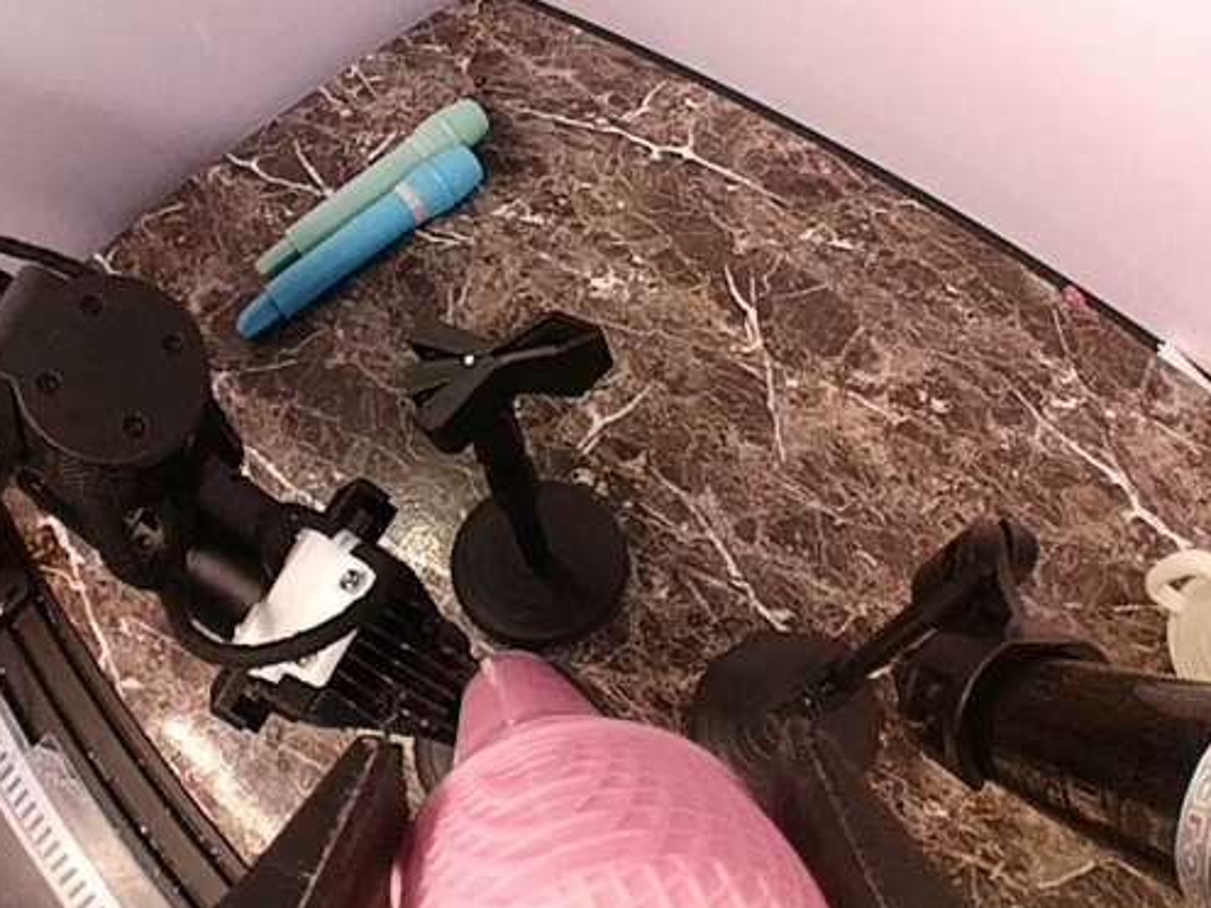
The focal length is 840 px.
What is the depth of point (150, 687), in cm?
46.6
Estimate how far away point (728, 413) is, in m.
0.568
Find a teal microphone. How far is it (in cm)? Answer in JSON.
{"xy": [440, 184], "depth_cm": 65.7}
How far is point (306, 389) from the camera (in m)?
0.593
